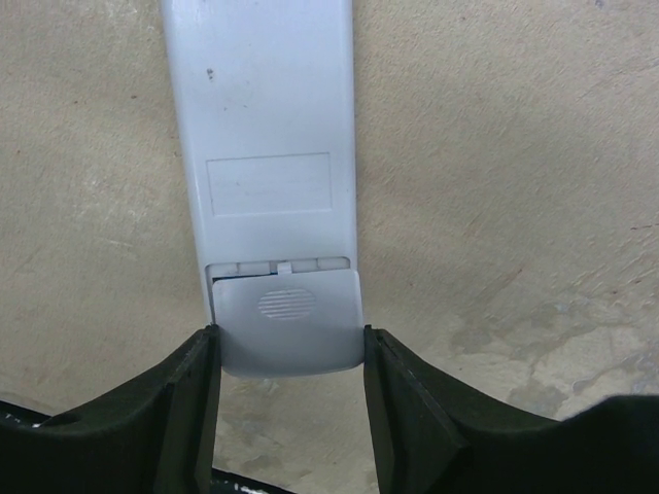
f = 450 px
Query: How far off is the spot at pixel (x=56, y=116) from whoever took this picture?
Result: 14.3 centimetres.
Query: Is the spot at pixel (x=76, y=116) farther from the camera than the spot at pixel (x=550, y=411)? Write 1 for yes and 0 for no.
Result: 0
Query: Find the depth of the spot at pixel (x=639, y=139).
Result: 16.0 centimetres.
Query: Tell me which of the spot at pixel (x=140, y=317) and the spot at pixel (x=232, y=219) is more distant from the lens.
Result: The spot at pixel (x=140, y=317).
